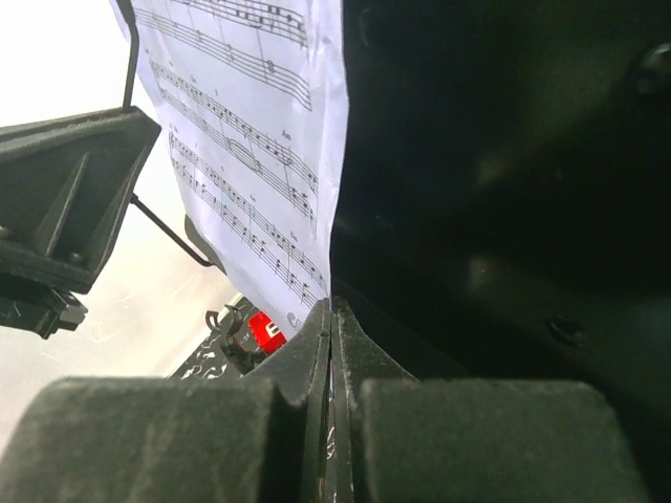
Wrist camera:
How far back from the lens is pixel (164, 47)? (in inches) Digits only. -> 6.9
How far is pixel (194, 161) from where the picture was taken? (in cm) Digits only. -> 20.2
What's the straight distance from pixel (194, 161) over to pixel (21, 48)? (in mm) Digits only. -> 453
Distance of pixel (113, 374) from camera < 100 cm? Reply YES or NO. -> YES
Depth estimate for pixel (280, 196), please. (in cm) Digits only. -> 15.7
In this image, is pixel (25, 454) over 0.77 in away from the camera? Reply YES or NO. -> YES
